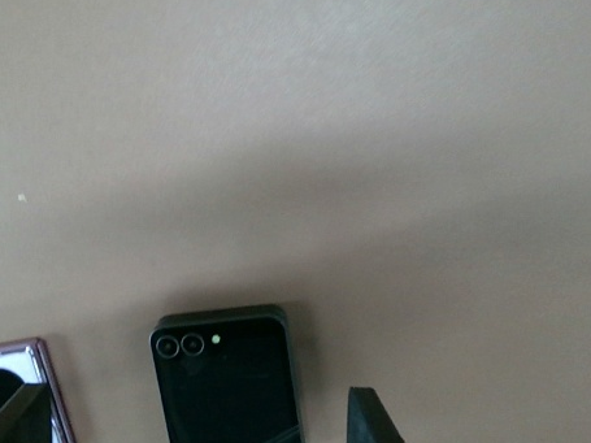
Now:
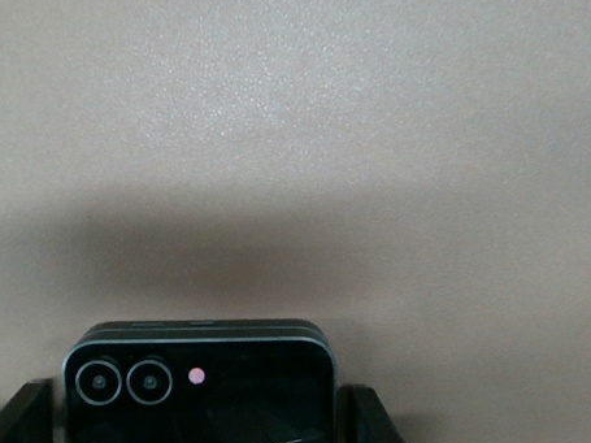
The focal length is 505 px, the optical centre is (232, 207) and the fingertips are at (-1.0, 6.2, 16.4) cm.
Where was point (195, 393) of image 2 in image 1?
[216, 349]
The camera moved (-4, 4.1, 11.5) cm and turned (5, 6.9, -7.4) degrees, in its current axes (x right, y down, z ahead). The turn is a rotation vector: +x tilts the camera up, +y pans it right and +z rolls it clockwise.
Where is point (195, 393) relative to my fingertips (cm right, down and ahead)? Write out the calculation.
Same point in image 1: (216, 349)
Lens distortion: small
Corrected for the turn = (216, 349) rotated by (-5, -6.9, 7.4) degrees = (131, 393)
Parallax in x = 131 − 195 = -64 px
Pixels from centre = 131 − 232 = -101 px
Depth = (focal length × move right − pixels from centre × move ahead) ÷ parallax = (505 × (-4) − (-101) × 11.5) ÷ (-64) = (-2020 − (-1161.5)) ÷ (-64) = -858.5 ÷ (-64) = 13.4 cm
Right of the camera = (x − centre x) × depth ÷ focal length = (195 − 232) × 13.4 ÷ 505 = -1.0 cm
Down from the camera = (y − centre y) × depth ÷ focal length = (393 − 207) × 13.4 ÷ 505 = 4.9 cm
Offset = (right, down, depth) − fingertips = (-1.0, 4.9, 13.4) − (-1.0, 6.2, 16.4) = (0.0, -1.3, -3.0) cm
Between the fingers? maybe
